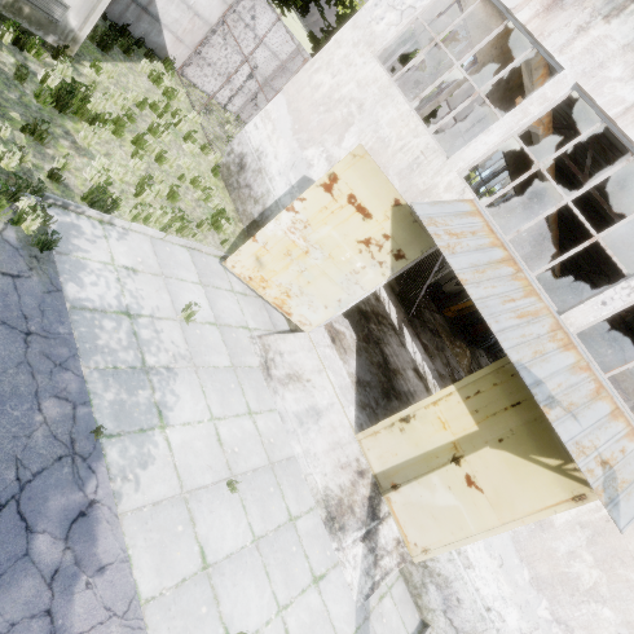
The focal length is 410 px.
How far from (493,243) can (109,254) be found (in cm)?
715

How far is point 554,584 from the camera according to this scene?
7.36 metres

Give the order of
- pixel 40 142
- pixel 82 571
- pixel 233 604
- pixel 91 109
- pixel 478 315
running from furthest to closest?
1. pixel 478 315
2. pixel 91 109
3. pixel 40 142
4. pixel 233 604
5. pixel 82 571

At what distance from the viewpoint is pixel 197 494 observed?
5.97 meters

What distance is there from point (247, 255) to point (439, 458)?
5.93 meters

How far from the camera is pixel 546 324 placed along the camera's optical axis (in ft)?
24.5

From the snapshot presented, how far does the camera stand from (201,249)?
953 cm

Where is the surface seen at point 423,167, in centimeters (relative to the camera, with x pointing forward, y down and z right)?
(943, -339, 243)

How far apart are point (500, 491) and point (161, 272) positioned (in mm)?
7813

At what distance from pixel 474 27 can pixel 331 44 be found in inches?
185

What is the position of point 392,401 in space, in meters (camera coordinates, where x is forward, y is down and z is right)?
(12.62, 2.61, 2.32)

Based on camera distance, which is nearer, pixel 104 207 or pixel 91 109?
pixel 104 207

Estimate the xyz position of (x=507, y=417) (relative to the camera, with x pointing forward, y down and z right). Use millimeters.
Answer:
(8008, 1960, 3716)

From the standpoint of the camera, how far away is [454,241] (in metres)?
7.68

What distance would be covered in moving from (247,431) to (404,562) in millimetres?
4392

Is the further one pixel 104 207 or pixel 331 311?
pixel 331 311

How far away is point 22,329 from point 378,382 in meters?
9.37

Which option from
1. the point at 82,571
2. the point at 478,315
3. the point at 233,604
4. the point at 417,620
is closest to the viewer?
the point at 82,571

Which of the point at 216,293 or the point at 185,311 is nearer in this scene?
the point at 185,311

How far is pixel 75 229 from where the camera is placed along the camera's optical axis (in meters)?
6.95

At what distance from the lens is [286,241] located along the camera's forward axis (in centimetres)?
887

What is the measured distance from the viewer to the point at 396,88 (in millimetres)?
10158

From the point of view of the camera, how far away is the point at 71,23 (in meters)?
9.07
